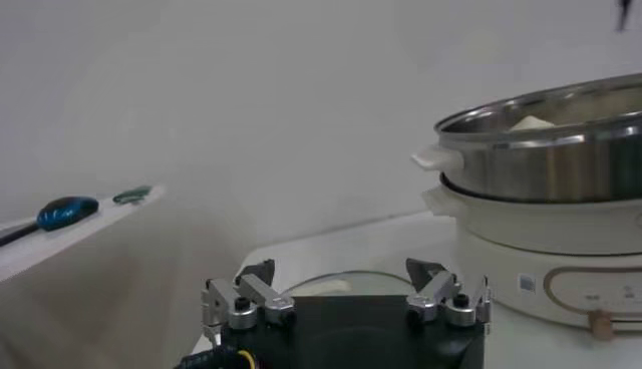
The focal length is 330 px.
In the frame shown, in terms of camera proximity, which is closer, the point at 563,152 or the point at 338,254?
the point at 563,152

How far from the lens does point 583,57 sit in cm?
64.0

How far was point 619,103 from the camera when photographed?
451mm

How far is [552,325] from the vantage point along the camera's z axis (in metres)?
0.35

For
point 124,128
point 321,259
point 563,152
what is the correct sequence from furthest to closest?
point 124,128
point 321,259
point 563,152

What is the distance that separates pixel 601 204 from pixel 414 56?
1.523 ft

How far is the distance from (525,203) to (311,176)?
0.47m

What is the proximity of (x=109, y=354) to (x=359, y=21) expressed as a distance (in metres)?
1.04

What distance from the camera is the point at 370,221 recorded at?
2.475 feet

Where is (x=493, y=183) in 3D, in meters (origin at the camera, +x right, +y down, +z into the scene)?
(0.177, -0.004, 0.343)

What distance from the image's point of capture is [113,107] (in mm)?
684

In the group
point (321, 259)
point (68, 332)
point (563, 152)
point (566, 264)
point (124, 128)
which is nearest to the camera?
point (563, 152)

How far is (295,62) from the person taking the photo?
0.66 metres

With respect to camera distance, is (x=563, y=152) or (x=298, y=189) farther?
(x=298, y=189)

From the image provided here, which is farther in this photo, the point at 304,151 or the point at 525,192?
the point at 304,151

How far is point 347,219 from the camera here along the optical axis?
0.76 metres

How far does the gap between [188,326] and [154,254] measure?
0.21 m

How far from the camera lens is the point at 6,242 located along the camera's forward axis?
0.47 meters

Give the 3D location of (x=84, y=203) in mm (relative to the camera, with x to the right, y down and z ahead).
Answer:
(-369, 24, 503)

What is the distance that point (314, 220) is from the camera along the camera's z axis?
0.76 metres

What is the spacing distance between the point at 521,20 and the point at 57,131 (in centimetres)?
97.4

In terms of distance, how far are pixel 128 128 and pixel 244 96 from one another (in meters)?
0.26

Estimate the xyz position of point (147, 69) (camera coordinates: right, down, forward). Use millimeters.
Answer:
(-356, -238, 661)
